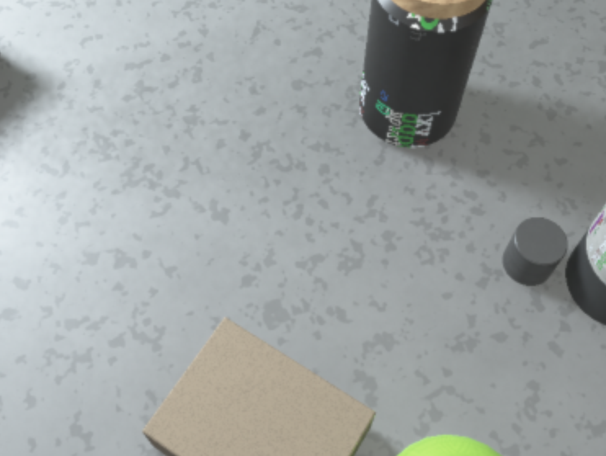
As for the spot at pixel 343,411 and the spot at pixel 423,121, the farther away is the spot at pixel 423,121.
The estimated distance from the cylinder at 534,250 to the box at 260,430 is 7.1 inches.
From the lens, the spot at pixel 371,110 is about 19.5 inches away.
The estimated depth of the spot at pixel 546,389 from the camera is 17.6 inches.
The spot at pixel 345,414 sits 15.9 inches from the camera.
